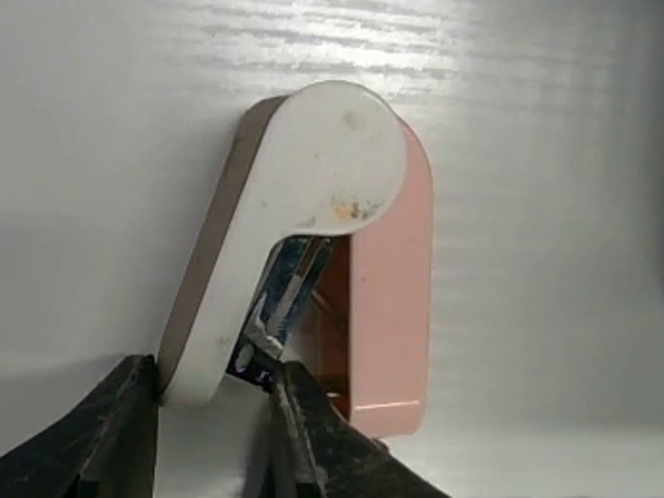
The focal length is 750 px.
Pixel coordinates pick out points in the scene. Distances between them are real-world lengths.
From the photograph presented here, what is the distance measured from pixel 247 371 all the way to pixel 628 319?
0.297 feet

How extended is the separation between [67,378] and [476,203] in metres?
0.09

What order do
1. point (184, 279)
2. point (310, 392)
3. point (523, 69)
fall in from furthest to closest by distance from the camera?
point (523, 69), point (184, 279), point (310, 392)

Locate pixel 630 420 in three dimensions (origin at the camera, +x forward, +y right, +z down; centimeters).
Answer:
(18.0, 6.9, 4.0)

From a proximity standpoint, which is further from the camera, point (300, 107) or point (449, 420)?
point (449, 420)

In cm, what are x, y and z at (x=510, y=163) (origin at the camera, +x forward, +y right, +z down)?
(16.4, 3.7, -1.8)

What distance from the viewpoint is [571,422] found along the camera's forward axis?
175 millimetres

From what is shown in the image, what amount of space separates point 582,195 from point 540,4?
0.135ft

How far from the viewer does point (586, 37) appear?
0.17 meters

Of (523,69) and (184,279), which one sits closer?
(184,279)

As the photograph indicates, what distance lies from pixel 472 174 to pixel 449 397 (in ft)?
0.16

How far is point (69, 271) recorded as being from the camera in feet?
0.46

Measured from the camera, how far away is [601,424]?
17.8cm

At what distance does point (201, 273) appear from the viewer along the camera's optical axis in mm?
131

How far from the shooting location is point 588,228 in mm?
171

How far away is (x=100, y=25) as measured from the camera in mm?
138

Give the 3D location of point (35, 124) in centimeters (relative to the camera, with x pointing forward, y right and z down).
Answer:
(13.7, -5.6, -2.3)

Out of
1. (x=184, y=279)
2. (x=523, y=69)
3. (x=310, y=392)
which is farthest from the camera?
(x=523, y=69)

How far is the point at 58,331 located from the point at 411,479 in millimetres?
84

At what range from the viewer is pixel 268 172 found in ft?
0.40

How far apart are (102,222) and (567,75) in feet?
0.33

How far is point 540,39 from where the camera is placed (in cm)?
16.3

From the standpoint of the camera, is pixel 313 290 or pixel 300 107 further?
pixel 313 290
